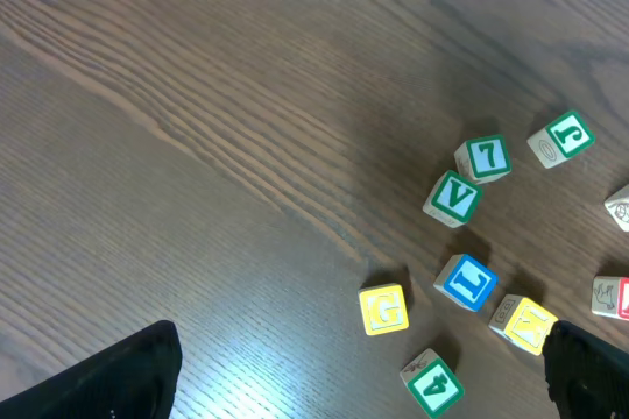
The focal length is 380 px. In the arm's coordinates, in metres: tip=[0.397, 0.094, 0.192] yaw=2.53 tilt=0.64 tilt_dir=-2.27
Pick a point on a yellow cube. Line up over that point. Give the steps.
Yellow cube: at (381, 298)
Where the gripper would land: (341, 299)
Offset right in the picture: about 0.027 m
Offset up in the picture: about 0.003 m
Picture right, in the arm's axes = (cos(yaw), sin(yaw)) = (cos(2.53), sin(2.53)) = (-0.819, 0.574)
Picture up, in the arm's axes = (-sin(yaw), cos(yaw)) = (-0.574, -0.819)
Move = offset right * picture right + offset up * picture up = 0.027 * (-0.819, 0.574) + 0.003 * (-0.574, -0.819) = (-0.024, 0.013) m
Goal = tip + move = (0.397, 0.094) + (-0.024, 0.013) = (0.373, 0.107) m
Distance to move = sqrt((-0.024)^2 + 0.013^2) = 0.027 m
Lined up before moving (within 0.02 m)? 0.027 >= 0.02, so no
